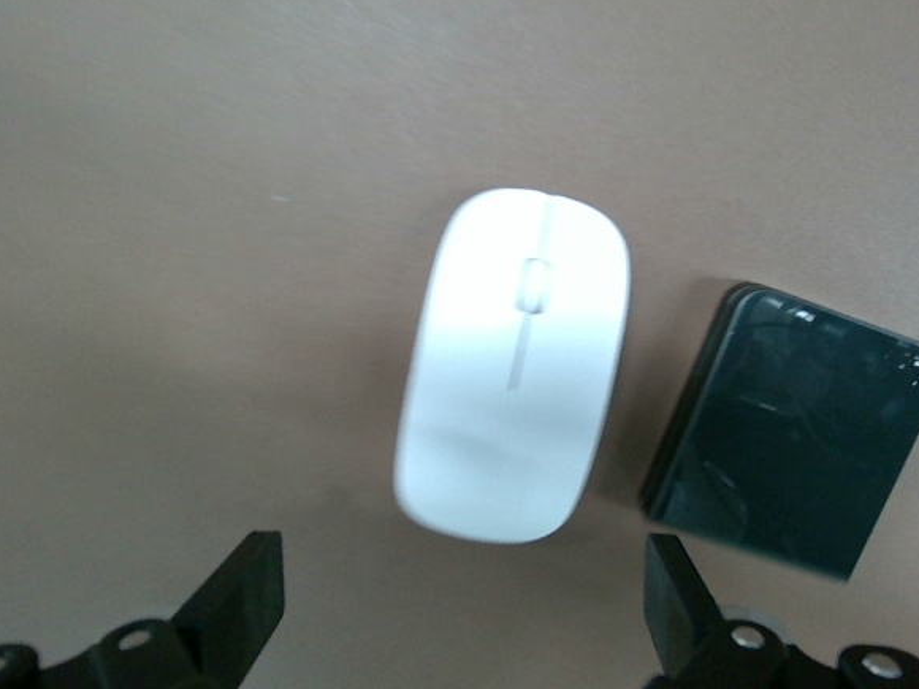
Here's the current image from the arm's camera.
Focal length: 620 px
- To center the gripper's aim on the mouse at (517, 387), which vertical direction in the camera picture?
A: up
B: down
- A
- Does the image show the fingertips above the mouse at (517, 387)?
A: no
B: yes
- A
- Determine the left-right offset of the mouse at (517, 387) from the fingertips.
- 0.6 inches to the right.
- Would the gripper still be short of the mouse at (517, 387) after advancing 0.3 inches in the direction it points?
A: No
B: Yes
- B
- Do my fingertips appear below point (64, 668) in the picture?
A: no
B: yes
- A
